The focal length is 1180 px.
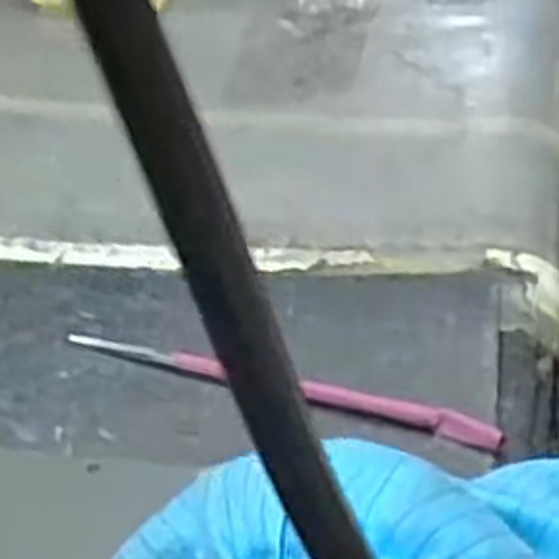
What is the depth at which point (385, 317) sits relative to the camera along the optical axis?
0.563m

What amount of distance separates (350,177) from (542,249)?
150mm

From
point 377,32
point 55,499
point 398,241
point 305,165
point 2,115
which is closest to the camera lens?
point 55,499

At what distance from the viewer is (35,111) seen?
833 millimetres

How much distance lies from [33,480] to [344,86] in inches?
18.36

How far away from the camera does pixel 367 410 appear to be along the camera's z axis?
1.638ft

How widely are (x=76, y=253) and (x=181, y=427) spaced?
176 millimetres

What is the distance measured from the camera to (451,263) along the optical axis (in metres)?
0.597

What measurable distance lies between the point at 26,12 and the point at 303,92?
0.332 m

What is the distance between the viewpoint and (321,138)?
0.769m

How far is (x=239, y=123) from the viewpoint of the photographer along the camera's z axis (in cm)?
79.9

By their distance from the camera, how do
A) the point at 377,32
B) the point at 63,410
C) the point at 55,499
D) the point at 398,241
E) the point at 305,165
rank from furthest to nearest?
the point at 377,32 > the point at 305,165 > the point at 398,241 > the point at 63,410 > the point at 55,499

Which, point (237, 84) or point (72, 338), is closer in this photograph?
point (72, 338)

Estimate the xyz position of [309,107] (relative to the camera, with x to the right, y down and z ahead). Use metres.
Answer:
(0.021, -0.119, 0.813)

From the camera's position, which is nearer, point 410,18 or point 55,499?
point 55,499

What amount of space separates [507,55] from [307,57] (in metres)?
0.151

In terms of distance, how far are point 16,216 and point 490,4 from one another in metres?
0.497

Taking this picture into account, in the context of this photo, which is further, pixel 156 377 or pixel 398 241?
pixel 398 241

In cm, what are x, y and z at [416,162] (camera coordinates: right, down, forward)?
(8.3, -7.2, 71.5)

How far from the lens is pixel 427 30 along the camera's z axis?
93.8 centimetres

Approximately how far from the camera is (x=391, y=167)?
71.7cm

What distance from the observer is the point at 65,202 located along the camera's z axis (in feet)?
2.274

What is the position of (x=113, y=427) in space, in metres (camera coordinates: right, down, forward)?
(-0.070, 0.063, 0.504)
